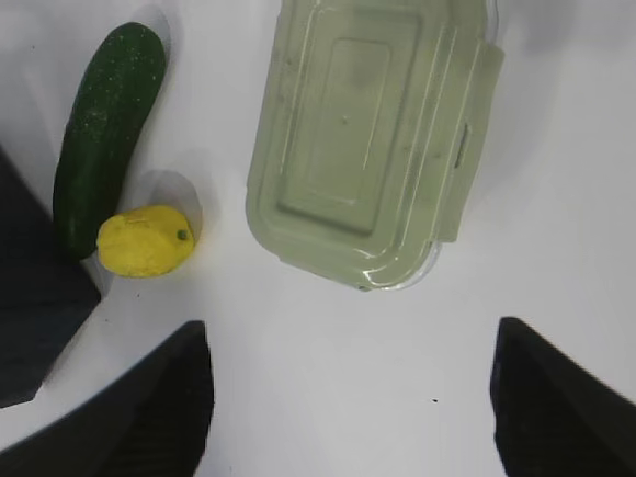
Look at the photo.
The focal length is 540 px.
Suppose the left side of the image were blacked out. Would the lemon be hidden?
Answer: yes
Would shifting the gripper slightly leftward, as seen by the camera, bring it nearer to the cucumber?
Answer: yes
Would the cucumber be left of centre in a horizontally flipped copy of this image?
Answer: no
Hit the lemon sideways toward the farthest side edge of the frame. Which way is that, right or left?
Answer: right
